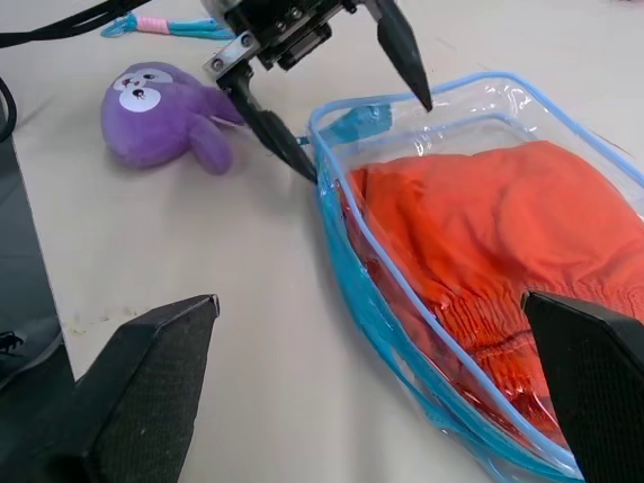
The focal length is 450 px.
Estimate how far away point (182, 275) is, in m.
0.25
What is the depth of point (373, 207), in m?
0.24
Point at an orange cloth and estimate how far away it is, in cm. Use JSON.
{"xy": [484, 227], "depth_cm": 22.6}
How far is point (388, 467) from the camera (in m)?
0.18
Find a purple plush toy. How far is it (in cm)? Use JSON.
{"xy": [159, 112], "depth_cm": 28.0}
